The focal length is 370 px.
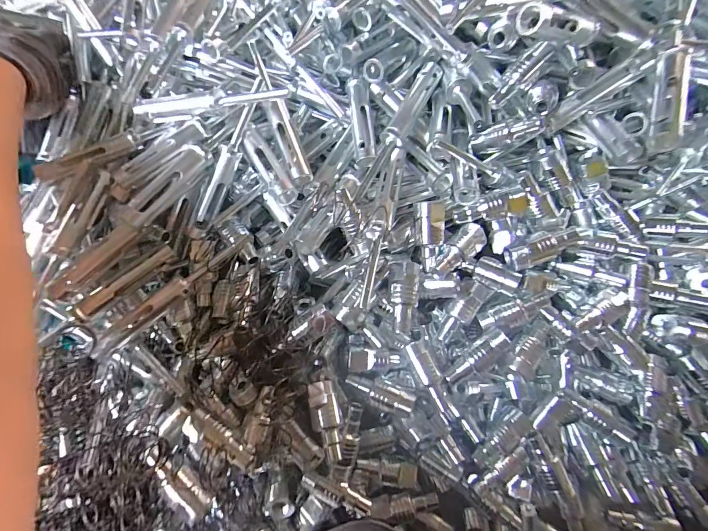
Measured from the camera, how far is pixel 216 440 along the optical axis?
0.240m

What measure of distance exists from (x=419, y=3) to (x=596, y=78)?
0.484ft

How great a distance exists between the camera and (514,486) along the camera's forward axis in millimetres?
287

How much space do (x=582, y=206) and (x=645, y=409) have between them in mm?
161

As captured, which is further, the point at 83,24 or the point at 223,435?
the point at 83,24

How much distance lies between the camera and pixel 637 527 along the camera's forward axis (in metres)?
0.289

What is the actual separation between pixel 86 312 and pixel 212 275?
86 mm

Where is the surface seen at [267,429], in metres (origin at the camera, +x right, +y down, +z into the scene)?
(-0.061, 0.114, 0.259)

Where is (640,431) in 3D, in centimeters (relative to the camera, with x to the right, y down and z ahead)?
(22.9, 13.3, 30.2)

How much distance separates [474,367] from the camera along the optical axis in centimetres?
26.5

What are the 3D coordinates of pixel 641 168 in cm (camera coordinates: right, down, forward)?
(23.6, -8.0, 30.8)

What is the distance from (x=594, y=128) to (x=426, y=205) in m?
0.146

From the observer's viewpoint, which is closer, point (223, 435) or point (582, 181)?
point (223, 435)

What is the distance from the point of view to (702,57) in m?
0.285

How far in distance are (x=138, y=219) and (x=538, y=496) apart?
363 mm

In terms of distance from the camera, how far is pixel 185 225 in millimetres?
294

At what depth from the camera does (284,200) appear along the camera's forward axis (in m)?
0.273

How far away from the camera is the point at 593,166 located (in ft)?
0.952

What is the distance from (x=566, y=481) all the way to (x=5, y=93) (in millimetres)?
482

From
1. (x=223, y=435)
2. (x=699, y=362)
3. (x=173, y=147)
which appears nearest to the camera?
(x=223, y=435)

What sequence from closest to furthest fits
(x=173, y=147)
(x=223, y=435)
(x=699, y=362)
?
(x=223, y=435), (x=173, y=147), (x=699, y=362)

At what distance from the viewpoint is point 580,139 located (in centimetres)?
29.9

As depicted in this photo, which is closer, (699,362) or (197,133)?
(197,133)
